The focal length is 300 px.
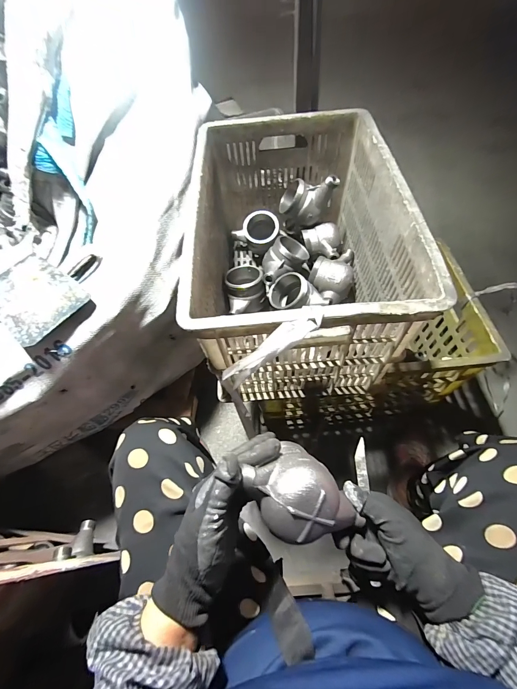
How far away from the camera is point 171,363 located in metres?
0.721

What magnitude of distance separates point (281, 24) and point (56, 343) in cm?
129.2

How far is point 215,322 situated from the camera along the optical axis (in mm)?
348

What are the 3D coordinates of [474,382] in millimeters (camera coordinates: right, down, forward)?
(651, 114, 906)

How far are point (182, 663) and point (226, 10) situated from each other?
1.452m

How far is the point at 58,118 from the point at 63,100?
0.033m

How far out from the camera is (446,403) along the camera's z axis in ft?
2.890

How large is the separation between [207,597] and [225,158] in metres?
0.709

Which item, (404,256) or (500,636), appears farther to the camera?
(404,256)

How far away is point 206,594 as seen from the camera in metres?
0.271

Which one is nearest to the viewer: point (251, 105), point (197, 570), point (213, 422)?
point (197, 570)

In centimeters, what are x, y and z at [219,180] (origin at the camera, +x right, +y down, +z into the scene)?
(-8.6, -36.0, 66.0)

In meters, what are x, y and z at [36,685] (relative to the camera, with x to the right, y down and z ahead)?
(-0.259, 0.397, 0.351)

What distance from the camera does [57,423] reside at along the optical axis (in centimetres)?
56.2

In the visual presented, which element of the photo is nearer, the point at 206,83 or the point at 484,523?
the point at 484,523

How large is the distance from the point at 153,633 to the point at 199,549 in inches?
3.17

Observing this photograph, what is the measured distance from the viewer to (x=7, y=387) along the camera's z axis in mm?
458

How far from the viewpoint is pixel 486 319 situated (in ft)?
2.073

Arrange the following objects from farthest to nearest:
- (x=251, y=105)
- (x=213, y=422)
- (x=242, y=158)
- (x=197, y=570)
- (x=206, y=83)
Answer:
(x=251, y=105) > (x=206, y=83) > (x=213, y=422) > (x=242, y=158) > (x=197, y=570)

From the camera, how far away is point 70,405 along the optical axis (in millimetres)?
549

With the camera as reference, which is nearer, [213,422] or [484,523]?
[484,523]

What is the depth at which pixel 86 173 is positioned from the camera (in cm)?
55.6

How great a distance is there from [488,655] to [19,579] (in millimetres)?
454
